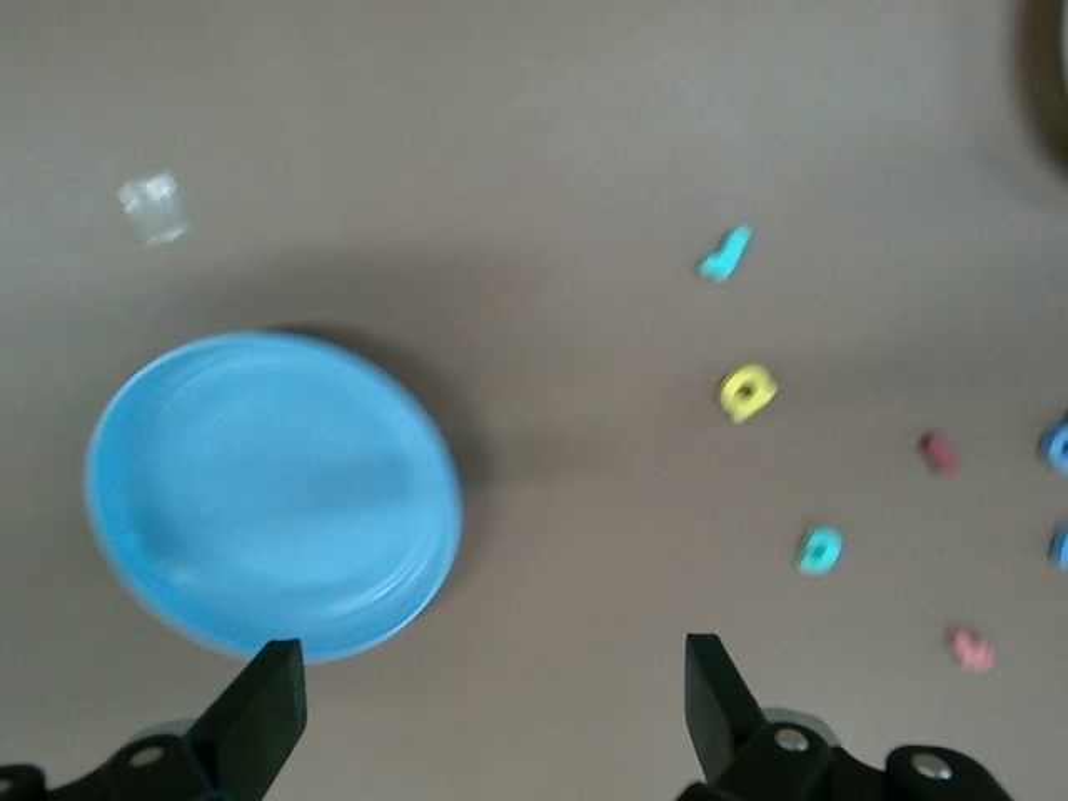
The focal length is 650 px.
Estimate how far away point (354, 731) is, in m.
0.44
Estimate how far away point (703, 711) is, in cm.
13.2
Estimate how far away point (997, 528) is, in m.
0.41
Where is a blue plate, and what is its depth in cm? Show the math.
Position in the image: (272, 488)
Endpoints: (85, 482), (462, 507)
Apparent size = √((462 - 85)² + (507 - 482)²) = 378 px
Actual size ≈ 19.9 cm
Depth = focal length × actual size / apparent size = 650 × 19.9 / 378 = 34.2 cm
